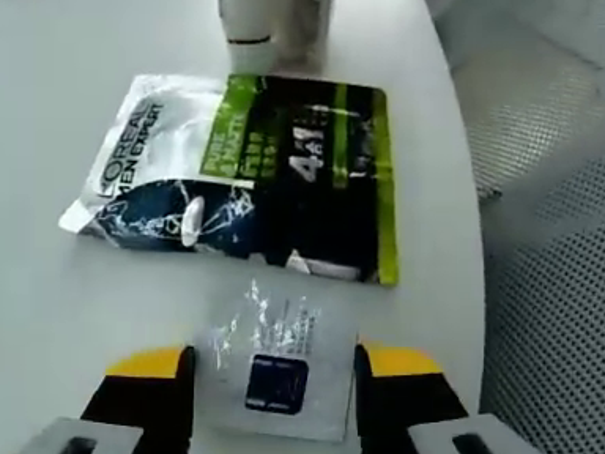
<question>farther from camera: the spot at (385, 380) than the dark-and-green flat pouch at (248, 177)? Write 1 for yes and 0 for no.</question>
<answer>0</answer>
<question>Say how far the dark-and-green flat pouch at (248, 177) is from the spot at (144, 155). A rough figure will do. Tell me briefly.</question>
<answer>approx 6 centimetres</answer>
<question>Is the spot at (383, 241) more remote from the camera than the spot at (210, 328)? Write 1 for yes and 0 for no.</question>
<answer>1</answer>
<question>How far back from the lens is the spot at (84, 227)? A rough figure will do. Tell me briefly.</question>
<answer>The spot at (84, 227) sits about 14 centimetres away.</answer>
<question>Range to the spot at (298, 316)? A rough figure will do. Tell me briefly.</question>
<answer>That's 13 centimetres.</answer>
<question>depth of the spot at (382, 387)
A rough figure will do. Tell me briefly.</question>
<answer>I'd estimate 8 centimetres.</answer>
